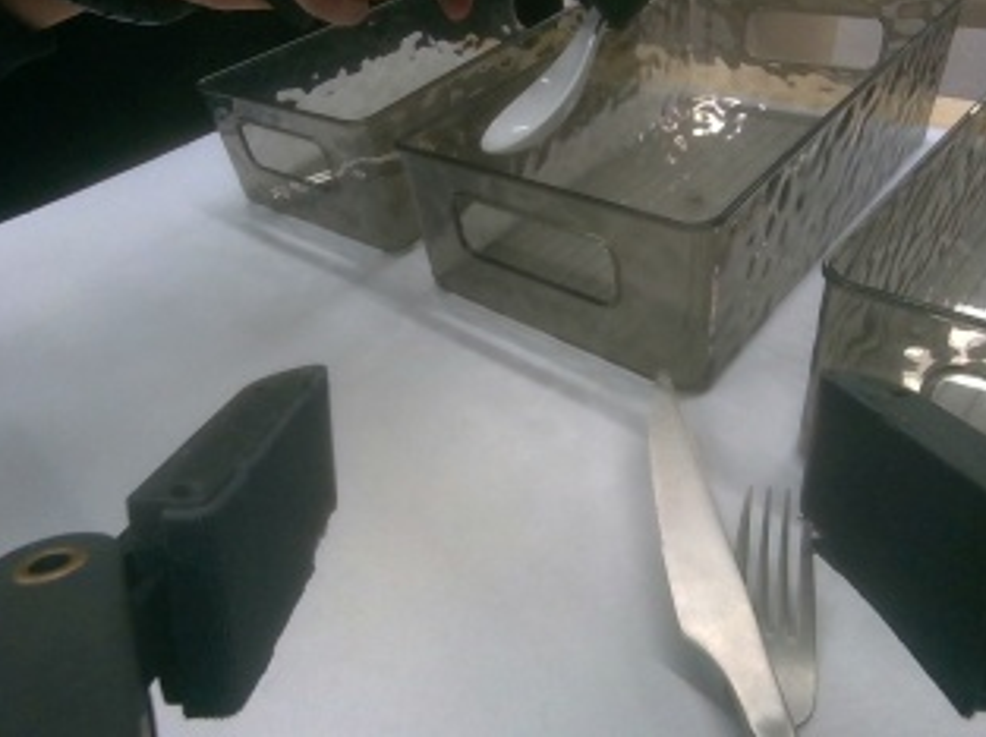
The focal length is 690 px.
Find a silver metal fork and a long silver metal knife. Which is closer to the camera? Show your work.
Silver metal fork: at (773, 562), depth ≈ 21.0 cm
Long silver metal knife: at (713, 606), depth ≈ 18.8 cm
Depths: 18.8 < 21.0
Answer: long silver metal knife
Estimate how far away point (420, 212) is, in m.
0.312
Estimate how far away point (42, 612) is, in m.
0.051
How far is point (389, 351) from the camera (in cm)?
31.3
